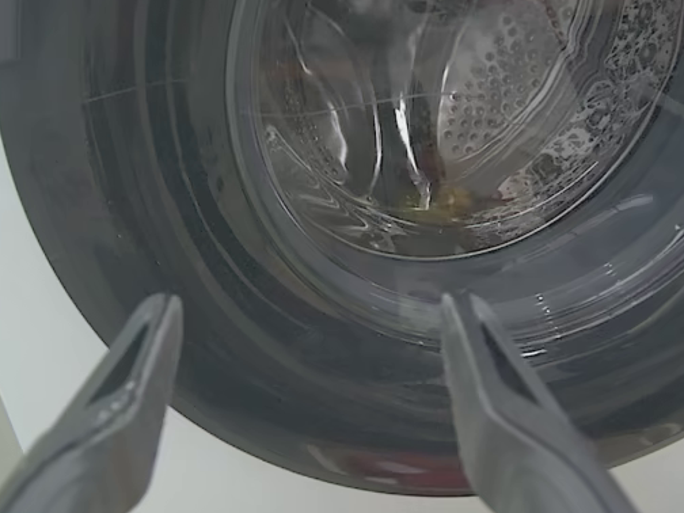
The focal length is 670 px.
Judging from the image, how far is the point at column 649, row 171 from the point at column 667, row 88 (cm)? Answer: Just about 4.8 centimetres.
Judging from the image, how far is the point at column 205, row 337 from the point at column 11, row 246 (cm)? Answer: Just about 10.4 centimetres.
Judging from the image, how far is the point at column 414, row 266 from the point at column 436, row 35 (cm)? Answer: Just about 12.6 centimetres.
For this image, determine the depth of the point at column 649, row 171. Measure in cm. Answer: 39.3 centimetres.
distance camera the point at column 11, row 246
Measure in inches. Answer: The depth is 12.4 inches.
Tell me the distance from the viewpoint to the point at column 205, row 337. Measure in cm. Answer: Maybe 32.5 centimetres.
